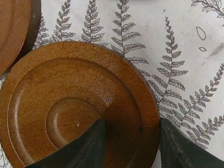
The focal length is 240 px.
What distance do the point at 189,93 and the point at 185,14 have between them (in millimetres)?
47

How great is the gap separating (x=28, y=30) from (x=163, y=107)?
0.097 m

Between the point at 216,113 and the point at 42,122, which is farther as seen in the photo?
the point at 42,122

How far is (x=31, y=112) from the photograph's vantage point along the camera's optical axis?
0.525ft

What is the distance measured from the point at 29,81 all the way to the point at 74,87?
1.17 inches

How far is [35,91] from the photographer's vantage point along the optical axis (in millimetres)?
157

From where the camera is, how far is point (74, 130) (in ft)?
0.520

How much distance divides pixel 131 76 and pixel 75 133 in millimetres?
55

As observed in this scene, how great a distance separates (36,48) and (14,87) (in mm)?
30

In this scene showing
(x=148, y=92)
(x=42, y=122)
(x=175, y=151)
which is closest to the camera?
(x=175, y=151)

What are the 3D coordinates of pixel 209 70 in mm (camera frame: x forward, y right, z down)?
(138, 59, -8)

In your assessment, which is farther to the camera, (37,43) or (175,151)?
(37,43)

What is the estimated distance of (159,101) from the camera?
148 millimetres

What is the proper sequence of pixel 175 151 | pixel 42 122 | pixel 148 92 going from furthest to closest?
pixel 42 122 > pixel 148 92 > pixel 175 151

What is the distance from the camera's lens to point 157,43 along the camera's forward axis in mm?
144

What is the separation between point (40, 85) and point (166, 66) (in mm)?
80

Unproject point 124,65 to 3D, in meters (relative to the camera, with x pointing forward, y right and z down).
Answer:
(0.139, 0.008, -0.011)

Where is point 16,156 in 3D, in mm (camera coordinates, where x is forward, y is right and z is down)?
(163, -64, 49)

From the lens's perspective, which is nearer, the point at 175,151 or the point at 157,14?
the point at 175,151

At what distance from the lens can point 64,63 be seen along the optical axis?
0.149 metres

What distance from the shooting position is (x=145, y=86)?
0.138 m

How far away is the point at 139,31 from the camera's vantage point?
0.477ft

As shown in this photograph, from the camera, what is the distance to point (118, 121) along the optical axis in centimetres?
14.8
